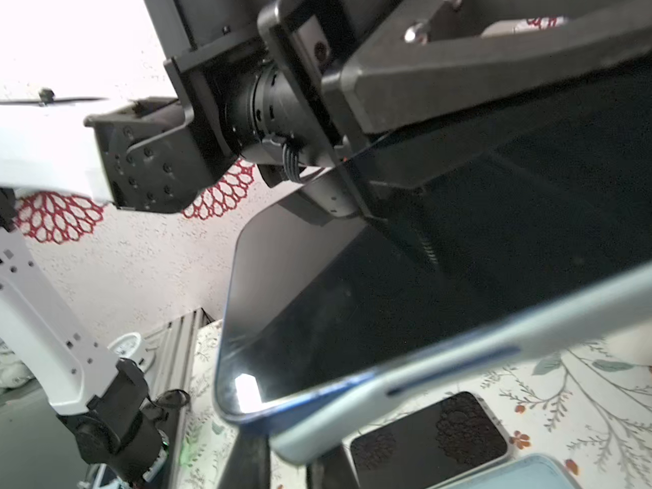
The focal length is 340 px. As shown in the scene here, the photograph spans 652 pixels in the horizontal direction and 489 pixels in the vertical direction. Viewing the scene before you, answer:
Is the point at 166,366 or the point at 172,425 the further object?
the point at 166,366

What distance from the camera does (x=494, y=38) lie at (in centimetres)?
8.3

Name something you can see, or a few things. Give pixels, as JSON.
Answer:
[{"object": "phone case", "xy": [491, 348]}]

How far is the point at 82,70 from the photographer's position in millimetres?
511

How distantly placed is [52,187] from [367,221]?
0.23m

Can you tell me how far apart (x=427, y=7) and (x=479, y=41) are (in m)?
0.02

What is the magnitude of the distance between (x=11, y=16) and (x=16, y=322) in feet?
1.56

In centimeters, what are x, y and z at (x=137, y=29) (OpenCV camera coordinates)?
(-30.9, -32.8, 50.8)

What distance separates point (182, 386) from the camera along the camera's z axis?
22.01 inches

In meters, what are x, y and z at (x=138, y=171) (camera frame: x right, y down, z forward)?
(-0.112, -0.040, 0.188)

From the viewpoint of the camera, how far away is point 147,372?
2.030 ft

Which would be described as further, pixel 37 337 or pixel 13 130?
pixel 37 337

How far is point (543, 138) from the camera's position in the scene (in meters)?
0.08

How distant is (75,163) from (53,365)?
9.17 inches

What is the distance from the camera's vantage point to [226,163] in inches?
7.28

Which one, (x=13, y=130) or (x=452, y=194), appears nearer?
(x=452, y=194)

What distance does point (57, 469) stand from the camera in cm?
49.9

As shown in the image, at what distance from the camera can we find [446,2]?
0.314 ft
